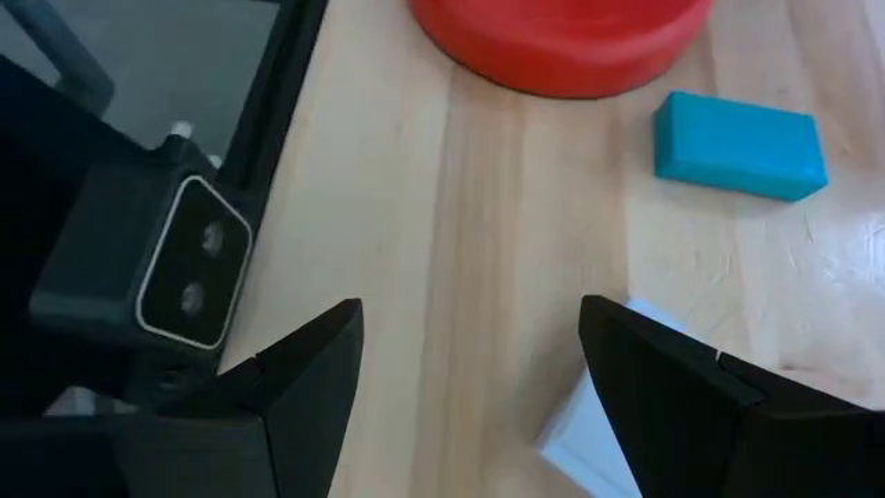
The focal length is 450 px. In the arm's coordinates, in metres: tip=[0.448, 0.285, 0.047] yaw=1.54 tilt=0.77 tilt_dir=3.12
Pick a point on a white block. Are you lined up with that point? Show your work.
White block: at (588, 432)
Going straight down, the gripper lands at: (472, 360)
Gap right in the picture ~ 0.035 m
Gap up in the picture ~ -0.023 m
Picture right, in the arm's axes = (cos(yaw), sin(yaw)) = (cos(1.54), sin(1.54)) = (0.031, 1.000)
Picture up, in the arm's axes = (-sin(yaw), cos(yaw)) = (-1.000, 0.031)
Move = gap right * picture right + gap up * picture up = 0.035 * (0.031, 1.000) + (-0.023) * (-1.000, 0.031) = (0.024, 0.034) m
Goal = tip + move = (0.448, 0.285) + (0.024, 0.034) = (0.472, 0.319) m
Distance to move = sqrt(0.024**2 + 0.034**2) = 0.042 m
Lined up (within 0.02 m)? 0.042 >= 0.02, so no
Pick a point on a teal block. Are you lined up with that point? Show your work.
Teal block: at (740, 145)
Going straight down, the gripper lands at: (472, 360)
Gap right in the picture ~ 0.109 m
Gap up in the picture ~ 0.082 m
Picture right, in the arm's axes = (cos(yaw), sin(yaw)) = (cos(1.54), sin(1.54)) = (0.031, 1.000)
Picture up, in the arm's axes = (-sin(yaw), cos(yaw)) = (-1.000, 0.031)
Move = gap right * picture right + gap up * picture up = 0.109 * (0.031, 1.000) + 0.082 * (-1.000, 0.031) = (-0.079, 0.112) m
Goal = tip + move = (0.448, 0.285) + (-0.079, 0.112) = (0.369, 0.397) m
Distance to move = sqrt((-0.079)**2 + 0.112**2) = 0.137 m
Lined up (within 0.02 m)? 0.137 >= 0.02, so no
